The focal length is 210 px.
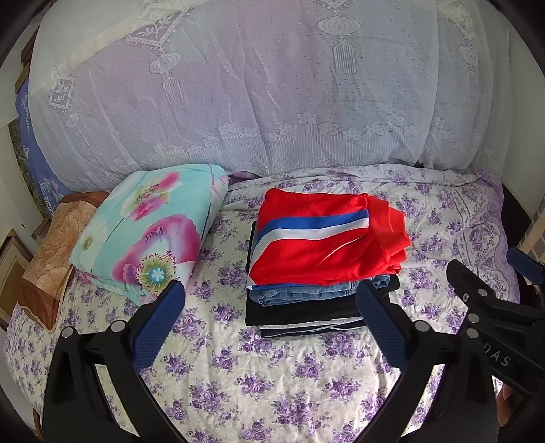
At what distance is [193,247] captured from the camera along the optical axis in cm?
45.1

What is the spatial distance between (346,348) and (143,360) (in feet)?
1.255

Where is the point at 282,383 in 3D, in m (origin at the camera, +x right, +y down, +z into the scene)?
(0.024, 0.288, 0.299)

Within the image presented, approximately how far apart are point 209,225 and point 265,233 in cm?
26.9

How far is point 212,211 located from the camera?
0.542 m

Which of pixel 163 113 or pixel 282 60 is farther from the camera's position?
pixel 163 113

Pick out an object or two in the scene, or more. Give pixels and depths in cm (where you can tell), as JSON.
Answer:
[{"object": "white lace curtain", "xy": [272, 85]}, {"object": "flowery bed sheet", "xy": [272, 381], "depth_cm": 30.3}, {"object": "folded quilt", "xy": [149, 232], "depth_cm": 43.2}, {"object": "brown pillow", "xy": [51, 259]}, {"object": "red pants", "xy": [323, 245], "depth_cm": 28.5}]

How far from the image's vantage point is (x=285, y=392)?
0.942 feet

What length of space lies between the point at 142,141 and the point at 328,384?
0.806m

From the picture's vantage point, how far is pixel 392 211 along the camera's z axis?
296 millimetres

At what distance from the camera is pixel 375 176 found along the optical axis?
1.644 feet

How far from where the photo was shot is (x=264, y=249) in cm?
29.2

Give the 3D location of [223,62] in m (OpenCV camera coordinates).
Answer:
(-0.115, -0.402, 0.396)

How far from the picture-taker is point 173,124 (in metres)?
0.514

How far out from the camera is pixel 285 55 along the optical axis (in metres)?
0.376

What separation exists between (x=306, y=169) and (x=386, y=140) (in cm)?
23.9

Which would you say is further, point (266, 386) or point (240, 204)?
point (240, 204)

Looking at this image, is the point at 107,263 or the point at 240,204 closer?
the point at 107,263
